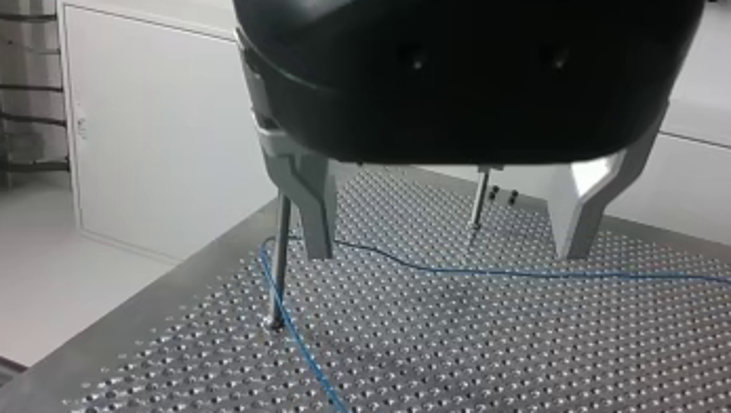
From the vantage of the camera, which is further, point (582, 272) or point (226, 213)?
point (226, 213)

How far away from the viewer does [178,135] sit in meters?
1.705

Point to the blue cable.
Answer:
(534, 274)

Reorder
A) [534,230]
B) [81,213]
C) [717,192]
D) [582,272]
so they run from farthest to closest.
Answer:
1. [81,213]
2. [717,192]
3. [534,230]
4. [582,272]

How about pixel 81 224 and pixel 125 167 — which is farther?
pixel 81 224

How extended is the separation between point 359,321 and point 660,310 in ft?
1.122

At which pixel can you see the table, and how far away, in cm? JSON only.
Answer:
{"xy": [578, 382], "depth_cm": 56.5}

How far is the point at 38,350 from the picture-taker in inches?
59.59

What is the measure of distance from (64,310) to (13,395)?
127.5 centimetres

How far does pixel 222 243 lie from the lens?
71.5 cm

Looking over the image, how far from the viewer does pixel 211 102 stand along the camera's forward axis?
5.341 ft

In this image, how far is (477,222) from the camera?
830 mm

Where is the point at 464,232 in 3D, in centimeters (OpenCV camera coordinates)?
(12.6, 3.4, 81.1)

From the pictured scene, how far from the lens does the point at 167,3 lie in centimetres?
176.8

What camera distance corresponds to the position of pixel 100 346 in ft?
1.762

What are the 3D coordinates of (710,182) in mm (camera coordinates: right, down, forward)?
(692, -49, 1254)

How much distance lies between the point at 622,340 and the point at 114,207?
1.588m

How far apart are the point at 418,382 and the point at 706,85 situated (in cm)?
122.3

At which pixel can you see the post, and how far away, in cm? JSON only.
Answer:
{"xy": [281, 260], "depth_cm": 56.1}

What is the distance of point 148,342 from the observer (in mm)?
550
